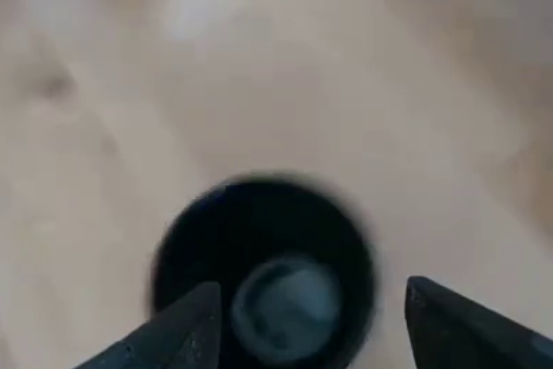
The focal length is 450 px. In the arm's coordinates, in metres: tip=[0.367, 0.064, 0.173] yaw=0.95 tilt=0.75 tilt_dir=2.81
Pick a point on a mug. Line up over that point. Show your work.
Mug: pixel (266, 287)
Spot straight below the gripper: (365, 354)
Gap right in the picture ~ -0.060 m
Gap up in the picture ~ 0.043 m
Picture right, in the arm's axes = (cos(yaw), sin(yaw)) = (cos(0.95), sin(0.95)) = (0.582, 0.813)
Picture up, in the arm's axes = (-sin(yaw), cos(yaw)) = (-0.813, 0.582)
Move = gap right * picture right + gap up * picture up = -0.060 * (0.582, 0.813) + 0.043 * (-0.813, 0.582) = (-0.070, -0.024) m
Goal = tip + move = (0.367, 0.064) + (-0.070, -0.024) = (0.297, 0.040) m
Distance to move = sqrt((-0.070)**2 + (-0.024)**2) = 0.074 m
Lined up before the move (within 0.02 m)? 0.074 >= 0.02, so no
